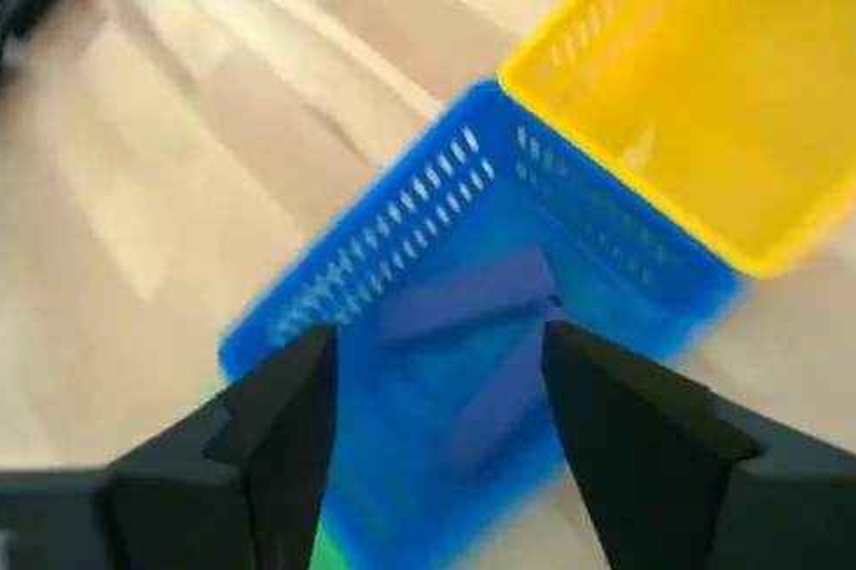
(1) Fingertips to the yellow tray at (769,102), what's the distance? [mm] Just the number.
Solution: 204
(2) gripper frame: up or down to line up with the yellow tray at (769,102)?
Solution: up
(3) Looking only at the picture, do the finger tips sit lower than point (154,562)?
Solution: no
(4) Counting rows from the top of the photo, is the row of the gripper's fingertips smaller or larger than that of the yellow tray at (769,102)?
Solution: larger
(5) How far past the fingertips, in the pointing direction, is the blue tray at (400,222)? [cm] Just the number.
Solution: 13.2
